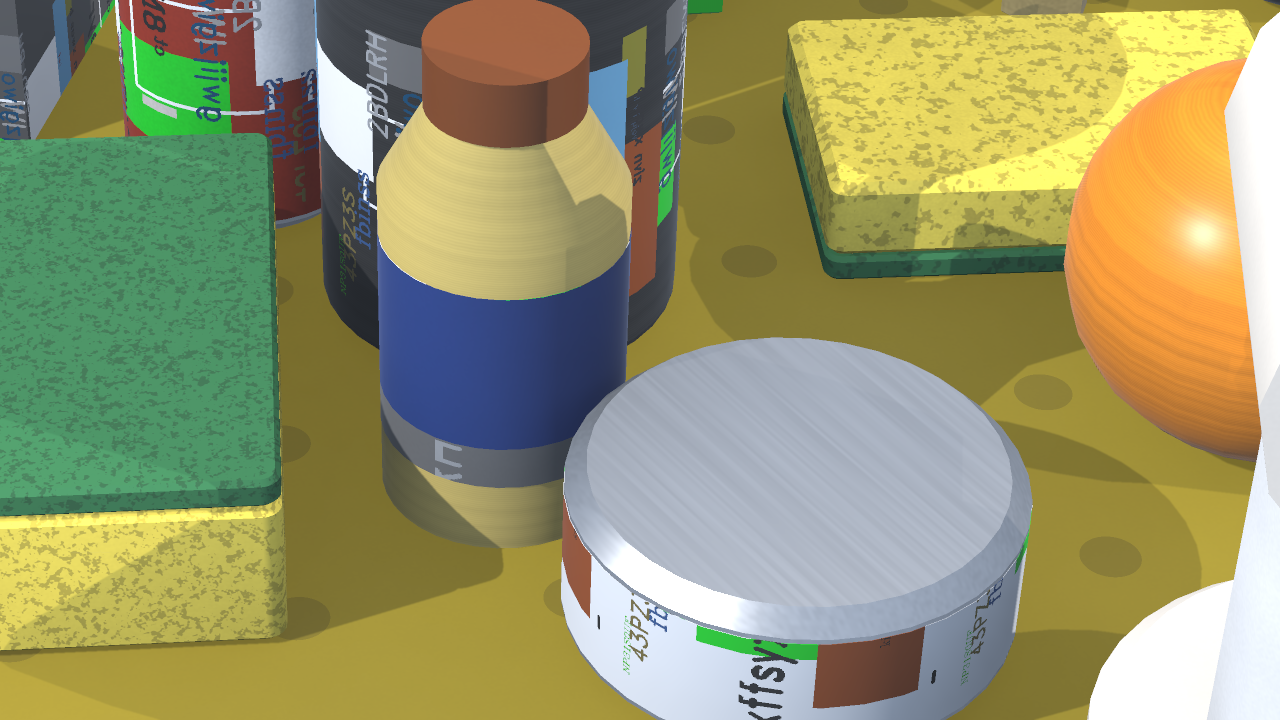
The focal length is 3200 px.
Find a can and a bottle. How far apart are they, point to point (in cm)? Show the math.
Can: pixel (793, 537), depth: about 56.1 cm
Bottle: pixel (498, 274), depth: about 57.1 cm
Gap in the image plane: about 7.0 cm
Depth gap = 57.1 - 56.1 = 1.0 cm
Total distance = sqrt(gap in the image plane^2 + depth gap^2) = sqrt(7.0^2 + 1.0^2) = 7.1 cm
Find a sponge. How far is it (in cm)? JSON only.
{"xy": [971, 128], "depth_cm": 68.8}
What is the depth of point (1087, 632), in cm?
59.6
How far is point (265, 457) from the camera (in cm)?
56.8
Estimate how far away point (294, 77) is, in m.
0.67
